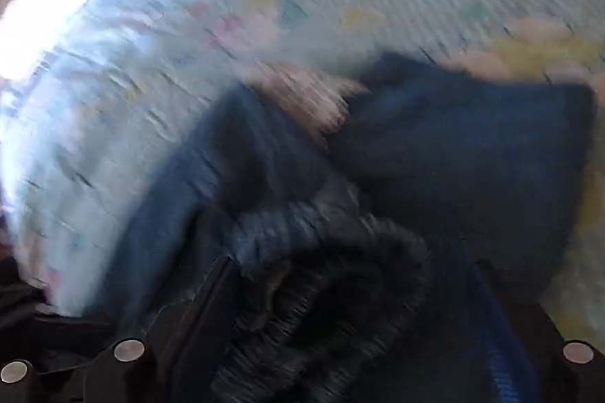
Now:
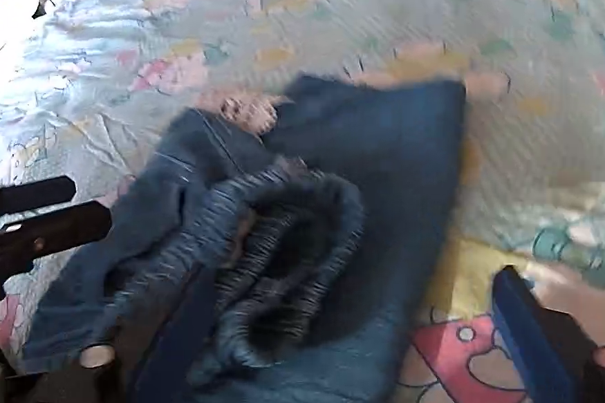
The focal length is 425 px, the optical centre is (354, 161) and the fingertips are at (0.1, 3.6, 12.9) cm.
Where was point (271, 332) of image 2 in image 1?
out of view
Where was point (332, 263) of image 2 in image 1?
[369, 344]
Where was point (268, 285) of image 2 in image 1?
[288, 359]
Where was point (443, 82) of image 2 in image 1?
[564, 82]
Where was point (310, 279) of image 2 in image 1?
[336, 362]
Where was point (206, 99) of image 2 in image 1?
[264, 76]
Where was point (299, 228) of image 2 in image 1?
[344, 285]
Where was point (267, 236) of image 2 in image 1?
[299, 296]
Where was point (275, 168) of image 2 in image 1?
[313, 208]
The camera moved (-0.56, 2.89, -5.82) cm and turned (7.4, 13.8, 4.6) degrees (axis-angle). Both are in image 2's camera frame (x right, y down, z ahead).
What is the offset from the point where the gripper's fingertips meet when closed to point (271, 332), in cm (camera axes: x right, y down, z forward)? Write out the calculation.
Match in image 1: out of view, so can't triangulate
Depth by eye ≈ 14.9 cm
Right of the camera ≈ -3.1 cm
Down from the camera ≈ 6.5 cm
From the fingertips = (right, down, depth) - fingertips = (-3.1, 6.5, 14.9) - (0.1, 3.6, 12.9) = (-3.2, 2.9, 2.0) cm
Would closing now pinch that exact spot? no
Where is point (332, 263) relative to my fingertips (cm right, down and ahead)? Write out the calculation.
Match in image 1: (369, 344)
Lens distortion: noticeable, but triangulation still works here
With the camera's turn undone = (369, 344) rotated by (-7.4, -13.8, -4.6) degrees = (281, 420)
Shift in y = 420 - 263 = 157 px
Pixels from centre = 420 - 161 = 259 px
Depth = (focal length × move down - pixels from centre × move ahead) / shift = (425 × 2.89 - 259 × (-5.82)) / 157 = (1228.25 - (-1507.38)) / 157 = 2735.63 / 157 = 17.4 cm
Right of the camera = (x - centre x) × depth / focal length = (332 - 354) × 17.4 / 425 = -0.9 cm
Down from the camera = (y - centre y) × depth / focal length = (263 - 161) × 17.4 / 425 = 4.2 cm
From the fingertips = (right, down, depth) - fingertips = (-0.9, 4.2, 17.4) - (0.1, 3.6, 12.9) = (-1.0, 0.6, 4.5) cm
Would closing now pinch that exact spot? no
